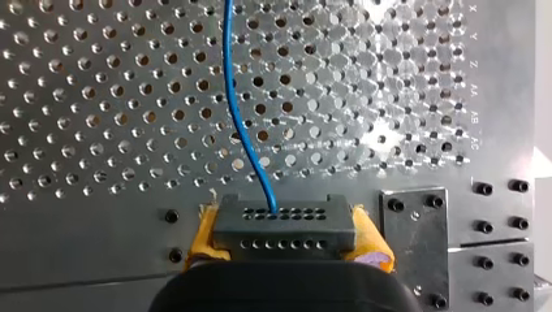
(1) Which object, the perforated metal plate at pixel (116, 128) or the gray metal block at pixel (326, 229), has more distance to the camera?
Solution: the perforated metal plate
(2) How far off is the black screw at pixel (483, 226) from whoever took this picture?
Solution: about 0.308 m
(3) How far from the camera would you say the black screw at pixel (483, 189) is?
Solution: about 0.305 m
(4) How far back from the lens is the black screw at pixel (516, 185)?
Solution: about 0.309 m
